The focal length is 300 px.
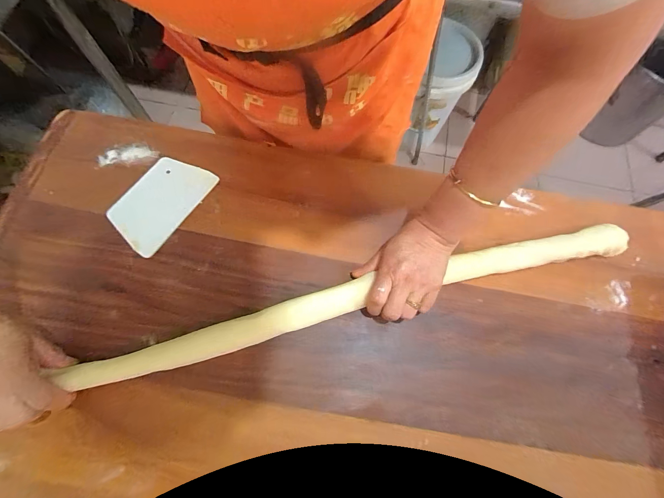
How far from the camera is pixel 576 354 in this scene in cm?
38.0

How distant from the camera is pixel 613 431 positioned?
35.4 cm

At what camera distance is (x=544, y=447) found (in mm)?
351

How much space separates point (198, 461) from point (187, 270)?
0.226 metres

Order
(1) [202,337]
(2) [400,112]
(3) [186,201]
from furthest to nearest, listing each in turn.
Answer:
1. (2) [400,112]
2. (3) [186,201]
3. (1) [202,337]

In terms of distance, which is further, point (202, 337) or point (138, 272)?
point (138, 272)

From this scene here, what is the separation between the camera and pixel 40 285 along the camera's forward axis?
0.390 meters

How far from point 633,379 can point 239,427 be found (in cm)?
49.8

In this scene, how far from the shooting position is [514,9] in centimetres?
60.8

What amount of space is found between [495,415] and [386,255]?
23.5 cm

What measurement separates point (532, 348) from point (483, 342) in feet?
0.202

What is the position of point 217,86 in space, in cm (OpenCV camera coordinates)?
(-16.2, -23.0, 41.9)

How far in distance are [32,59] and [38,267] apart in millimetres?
1141

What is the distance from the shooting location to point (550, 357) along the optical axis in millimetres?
381

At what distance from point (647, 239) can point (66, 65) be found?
173.5 cm

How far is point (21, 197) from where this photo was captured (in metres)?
0.429

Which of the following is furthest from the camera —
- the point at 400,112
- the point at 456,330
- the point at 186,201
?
the point at 400,112

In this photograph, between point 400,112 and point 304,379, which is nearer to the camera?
point 304,379

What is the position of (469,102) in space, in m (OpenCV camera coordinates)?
(0.632, -0.672, 1.356)

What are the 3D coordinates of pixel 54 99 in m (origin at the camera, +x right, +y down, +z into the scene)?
(-0.990, -0.534, 1.057)

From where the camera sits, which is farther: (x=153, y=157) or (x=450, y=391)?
(x=153, y=157)

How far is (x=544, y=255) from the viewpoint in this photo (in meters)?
0.399

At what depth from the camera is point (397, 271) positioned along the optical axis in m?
0.354
